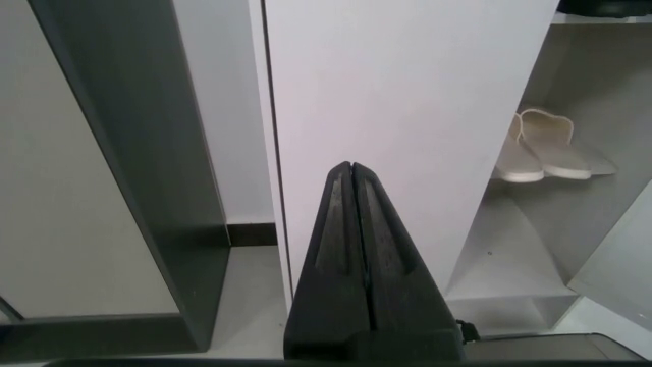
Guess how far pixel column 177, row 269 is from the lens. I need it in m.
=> 0.485
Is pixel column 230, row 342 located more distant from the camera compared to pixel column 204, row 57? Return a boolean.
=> true
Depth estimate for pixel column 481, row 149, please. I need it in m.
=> 0.352
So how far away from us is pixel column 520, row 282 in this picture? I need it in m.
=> 0.560
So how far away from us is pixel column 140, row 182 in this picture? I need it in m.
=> 0.391
